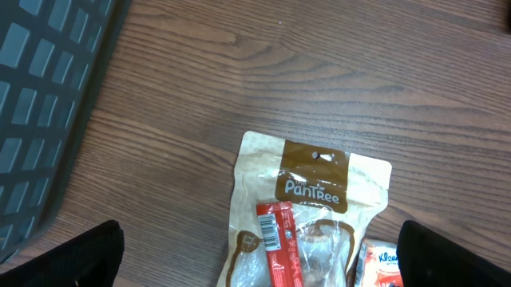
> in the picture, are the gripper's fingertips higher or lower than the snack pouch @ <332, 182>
Lower.
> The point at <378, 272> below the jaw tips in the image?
Yes.
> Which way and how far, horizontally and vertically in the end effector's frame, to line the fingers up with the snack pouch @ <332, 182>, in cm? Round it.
Right: 8cm, down: 7cm.
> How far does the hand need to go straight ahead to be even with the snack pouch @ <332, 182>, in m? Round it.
0.14m.
